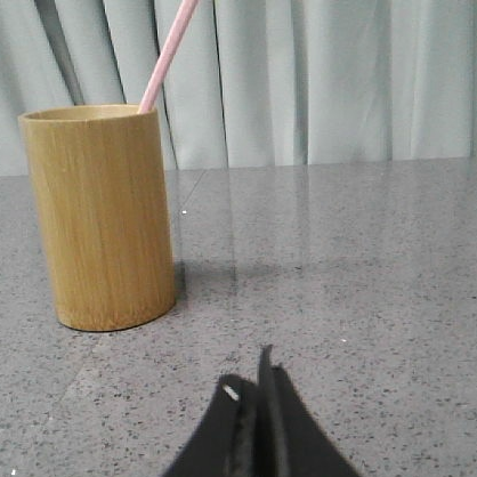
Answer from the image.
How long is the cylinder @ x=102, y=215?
0.149 m
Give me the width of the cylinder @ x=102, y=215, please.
0.077 m
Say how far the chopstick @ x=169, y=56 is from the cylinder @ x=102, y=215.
0.100 m
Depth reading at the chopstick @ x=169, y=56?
0.329 m
